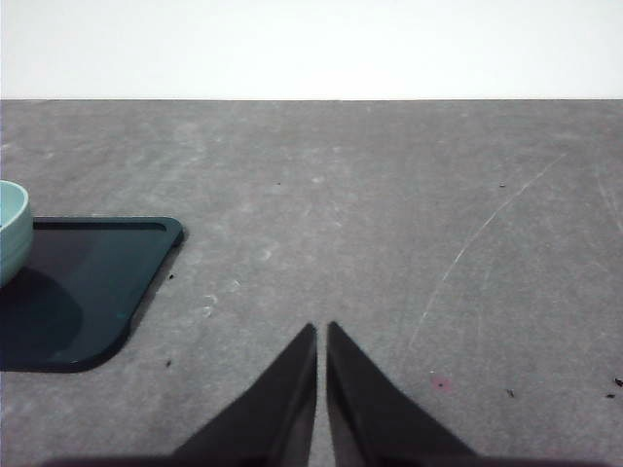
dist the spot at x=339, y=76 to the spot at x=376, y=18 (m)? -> 0.093 m.
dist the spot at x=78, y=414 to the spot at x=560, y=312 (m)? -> 0.293 m.
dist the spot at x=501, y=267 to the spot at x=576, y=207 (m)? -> 0.127 m.
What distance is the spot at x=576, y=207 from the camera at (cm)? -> 39.8 cm.
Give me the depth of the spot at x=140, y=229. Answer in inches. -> 14.9 in.
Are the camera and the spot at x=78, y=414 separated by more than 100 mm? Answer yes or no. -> Yes.
